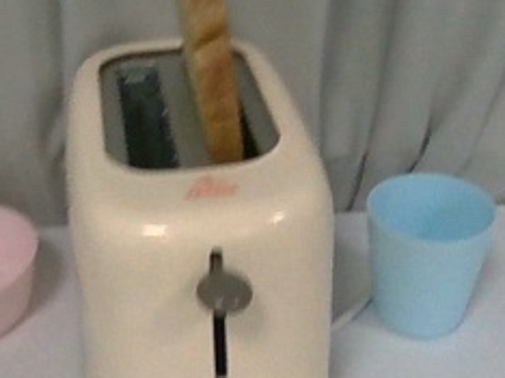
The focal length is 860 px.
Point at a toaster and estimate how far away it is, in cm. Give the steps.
Location: (203, 258)
Endpoints: (76, 261), (333, 235)
Span in the image = sqrt((333 - 76)^2 + (261 - 235)^2) = 258 px
Real span ≈ 12.3 cm
Distance from the camera = focal length * real span / span in the image = 860 * 12.3 / 258 = 41.0 cm
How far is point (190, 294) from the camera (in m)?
0.395
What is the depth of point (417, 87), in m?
0.570
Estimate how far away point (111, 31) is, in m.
0.548
